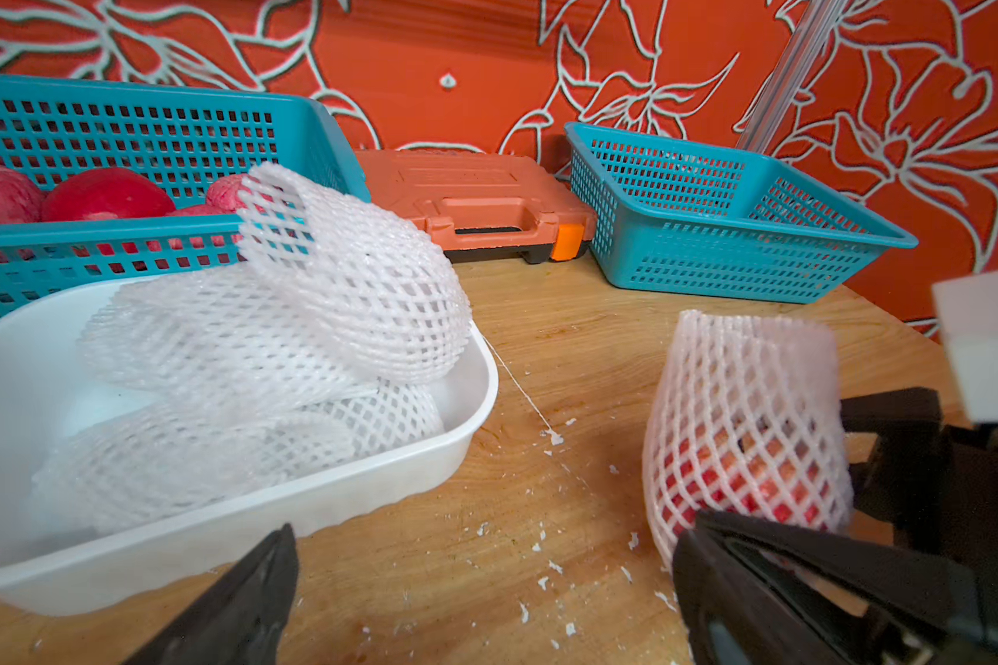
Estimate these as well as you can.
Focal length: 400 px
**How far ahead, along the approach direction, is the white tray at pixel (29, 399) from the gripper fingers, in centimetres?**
Around 10.4 cm forward.

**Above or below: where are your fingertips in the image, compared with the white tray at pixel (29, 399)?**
The fingertips appear below the white tray at pixel (29, 399) in the image.

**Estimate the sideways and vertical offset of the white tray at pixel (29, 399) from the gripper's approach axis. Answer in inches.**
Go 9.3 in to the left and 1.4 in down.

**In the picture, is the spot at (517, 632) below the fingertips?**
Yes.

